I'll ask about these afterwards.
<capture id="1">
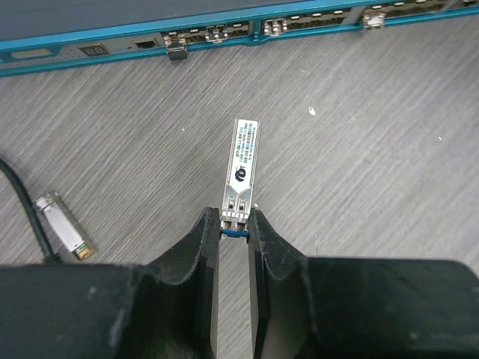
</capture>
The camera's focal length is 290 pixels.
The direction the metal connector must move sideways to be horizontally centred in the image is right.
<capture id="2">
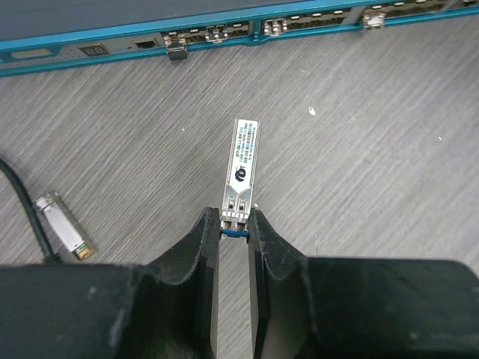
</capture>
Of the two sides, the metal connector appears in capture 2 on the left.
